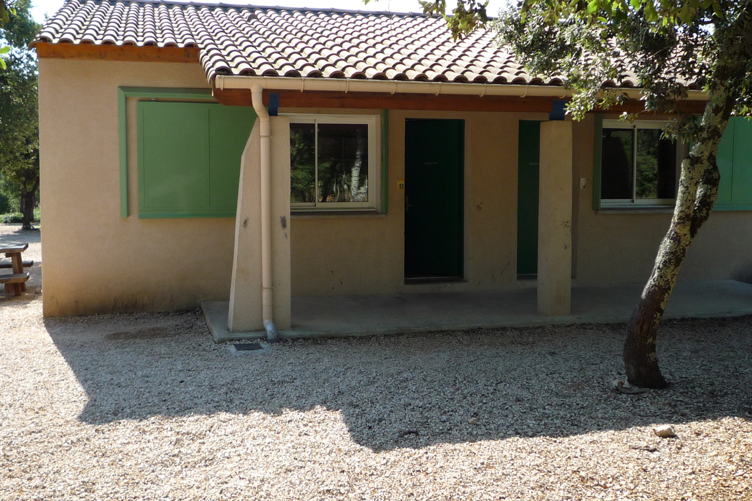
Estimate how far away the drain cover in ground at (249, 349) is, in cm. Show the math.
Opposite edges: (229, 350), (269, 348)
True size ≈ 37.6 cm
Size in pixels = √((269 - 229)² + (350 - 348)²) = 40 px
Focal length ≈ 690 px
Depth = focal length × true size / size in pixels = 690 × 37.6 / 40 = 648.6 cm
